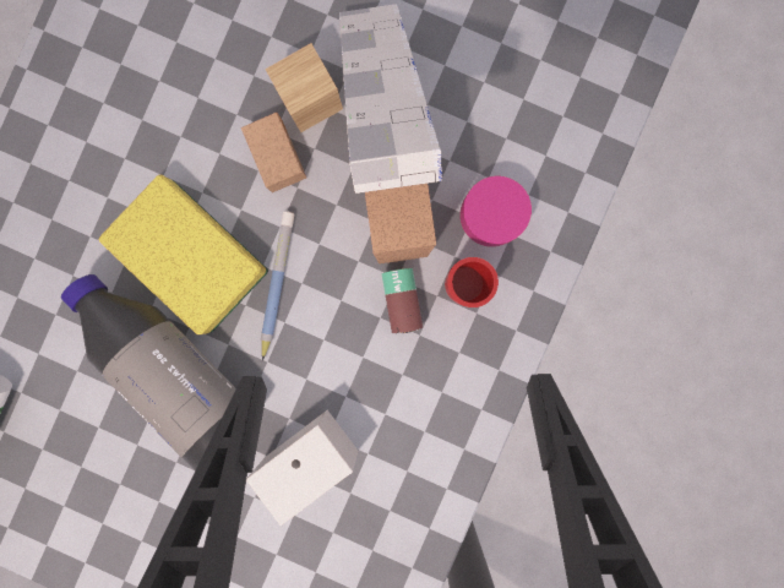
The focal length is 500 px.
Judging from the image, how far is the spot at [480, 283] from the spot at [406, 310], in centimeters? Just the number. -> 7.0
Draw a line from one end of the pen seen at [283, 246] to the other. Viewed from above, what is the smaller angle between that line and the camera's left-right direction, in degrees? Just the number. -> 80
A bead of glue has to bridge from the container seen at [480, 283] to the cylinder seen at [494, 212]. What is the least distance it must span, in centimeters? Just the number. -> 1.7
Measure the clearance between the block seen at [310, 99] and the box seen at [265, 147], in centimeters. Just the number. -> 0.9
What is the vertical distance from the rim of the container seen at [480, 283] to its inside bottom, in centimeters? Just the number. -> 4.0
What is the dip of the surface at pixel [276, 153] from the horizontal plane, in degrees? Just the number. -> 0
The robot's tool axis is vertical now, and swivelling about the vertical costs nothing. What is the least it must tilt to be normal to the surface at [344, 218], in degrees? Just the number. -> 0
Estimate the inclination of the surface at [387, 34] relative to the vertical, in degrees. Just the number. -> 48
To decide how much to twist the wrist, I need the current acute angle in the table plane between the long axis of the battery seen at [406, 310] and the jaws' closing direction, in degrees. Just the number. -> 81
